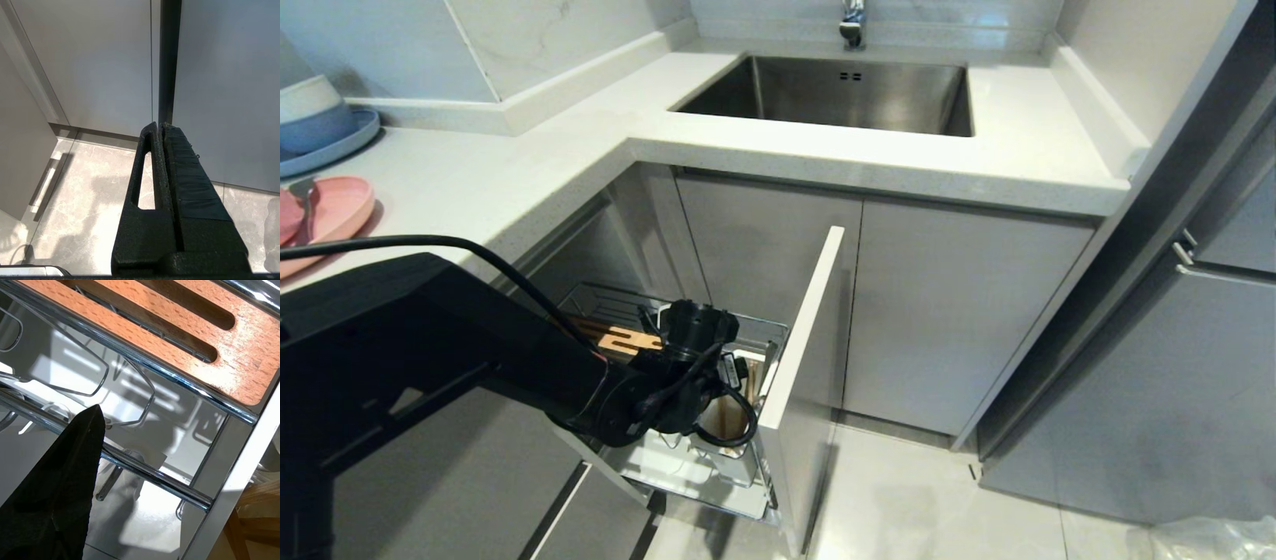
Operator: Please report the distance between the lens and pixel x=159, y=528. Roughly is fine.
Robot: ~731 millimeters
Operator: Which one is farther, camera-wise: pixel x=152, y=297 or pixel x=127, y=547?
Robot: pixel x=127, y=547
Operator: Between pixel x=236, y=483 and pixel x=135, y=488, which is further from where the shot was taken?
Robot: pixel x=135, y=488
Operator: What's the camera's distance to pixel x=122, y=523? Roughly is fine.
Robot: ~744 millimeters
